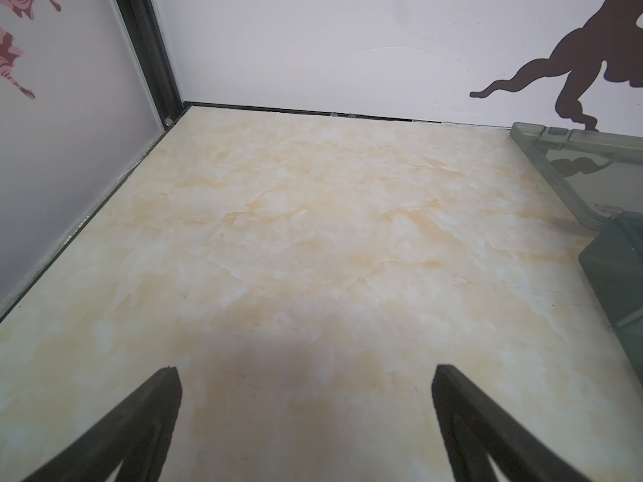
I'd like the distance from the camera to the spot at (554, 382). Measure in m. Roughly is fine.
0.18
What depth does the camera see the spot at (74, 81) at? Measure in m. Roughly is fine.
0.26
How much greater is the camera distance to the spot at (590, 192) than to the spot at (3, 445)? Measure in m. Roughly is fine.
0.18
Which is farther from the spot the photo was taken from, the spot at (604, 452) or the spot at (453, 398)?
spot at (604, 452)
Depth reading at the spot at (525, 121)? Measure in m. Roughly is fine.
0.40
